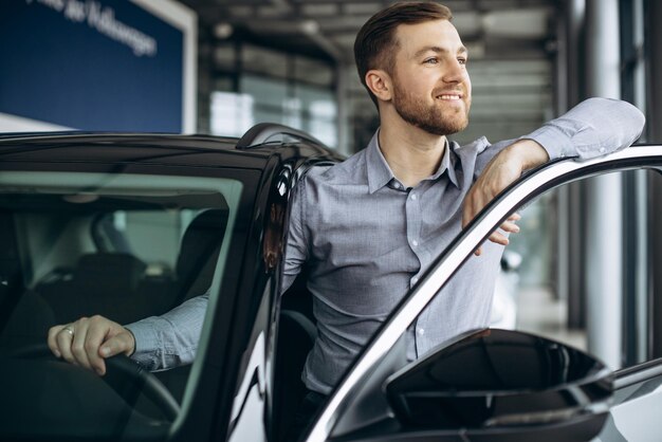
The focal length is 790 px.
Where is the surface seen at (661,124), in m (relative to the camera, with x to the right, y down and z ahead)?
(1.48, -0.43, 3.52)

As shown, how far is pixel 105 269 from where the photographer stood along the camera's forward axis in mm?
1613

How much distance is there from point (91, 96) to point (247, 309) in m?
6.97

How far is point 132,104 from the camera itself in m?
8.46

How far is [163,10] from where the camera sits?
9.19 meters

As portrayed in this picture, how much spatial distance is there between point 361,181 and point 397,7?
44 centimetres

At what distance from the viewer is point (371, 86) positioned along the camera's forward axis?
1946mm

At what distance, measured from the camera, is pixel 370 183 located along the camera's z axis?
175 cm

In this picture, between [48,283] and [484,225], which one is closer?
[484,225]

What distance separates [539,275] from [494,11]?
7.65 metres

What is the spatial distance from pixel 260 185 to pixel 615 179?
5.56 meters

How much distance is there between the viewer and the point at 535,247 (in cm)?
1869

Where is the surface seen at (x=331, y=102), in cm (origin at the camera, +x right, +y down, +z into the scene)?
(1, -257, 1697)

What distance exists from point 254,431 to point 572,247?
9586 millimetres

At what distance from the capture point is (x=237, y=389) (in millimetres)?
1127

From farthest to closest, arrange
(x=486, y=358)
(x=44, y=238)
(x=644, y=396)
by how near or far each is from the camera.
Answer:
(x=44, y=238)
(x=644, y=396)
(x=486, y=358)

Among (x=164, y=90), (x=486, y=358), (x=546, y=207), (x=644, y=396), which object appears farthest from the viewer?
(x=546, y=207)

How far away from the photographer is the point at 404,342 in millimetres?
1098

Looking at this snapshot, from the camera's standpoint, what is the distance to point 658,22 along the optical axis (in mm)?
3701

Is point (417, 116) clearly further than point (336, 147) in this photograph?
No

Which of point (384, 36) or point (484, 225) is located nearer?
point (484, 225)

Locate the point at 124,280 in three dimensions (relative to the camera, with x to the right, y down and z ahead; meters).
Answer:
(-0.43, 0.13, 1.65)

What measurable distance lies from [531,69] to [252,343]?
16.8 metres
